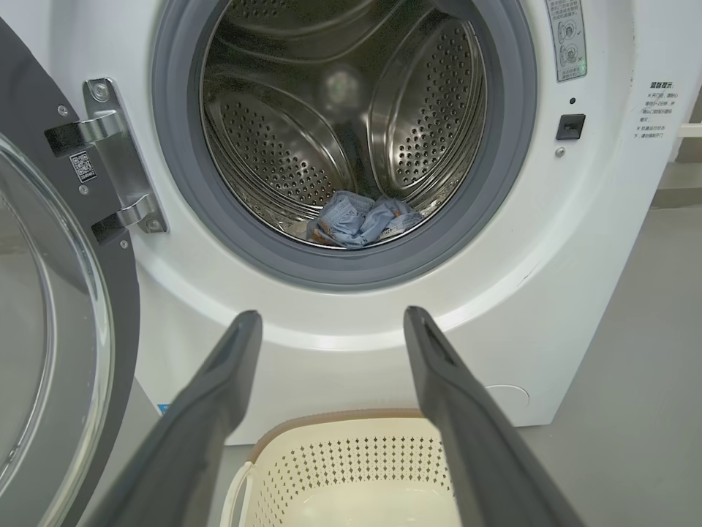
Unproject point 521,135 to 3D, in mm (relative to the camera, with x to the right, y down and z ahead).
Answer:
(143, -107, 297)

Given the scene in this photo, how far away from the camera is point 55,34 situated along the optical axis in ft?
0.728

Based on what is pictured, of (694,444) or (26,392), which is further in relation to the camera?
(694,444)

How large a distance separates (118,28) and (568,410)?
2.329 ft

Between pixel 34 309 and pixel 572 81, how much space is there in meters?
0.411

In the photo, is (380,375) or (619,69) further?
(380,375)

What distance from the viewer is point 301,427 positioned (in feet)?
1.400

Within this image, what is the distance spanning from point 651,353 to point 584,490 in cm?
32.2

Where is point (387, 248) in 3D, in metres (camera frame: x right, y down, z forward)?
(0.039, -0.016, 0.391)

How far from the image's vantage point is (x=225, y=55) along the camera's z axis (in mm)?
498

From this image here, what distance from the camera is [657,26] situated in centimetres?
24.0

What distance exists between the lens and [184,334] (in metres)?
0.382

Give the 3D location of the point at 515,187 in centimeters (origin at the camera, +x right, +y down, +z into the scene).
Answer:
(15.1, -7.0, 32.7)

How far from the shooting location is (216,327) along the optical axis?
1.236 ft

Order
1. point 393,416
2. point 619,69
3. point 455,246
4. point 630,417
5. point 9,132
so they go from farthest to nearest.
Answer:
point 630,417, point 393,416, point 455,246, point 619,69, point 9,132

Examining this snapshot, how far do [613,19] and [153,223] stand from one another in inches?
15.90

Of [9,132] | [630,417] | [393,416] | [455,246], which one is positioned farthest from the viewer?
[630,417]

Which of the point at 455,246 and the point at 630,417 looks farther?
the point at 630,417

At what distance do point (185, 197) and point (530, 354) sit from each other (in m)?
0.419

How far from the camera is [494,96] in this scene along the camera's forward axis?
0.292 m

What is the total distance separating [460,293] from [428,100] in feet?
1.040

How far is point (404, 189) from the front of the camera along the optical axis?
2.038 ft

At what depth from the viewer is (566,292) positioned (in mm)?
377
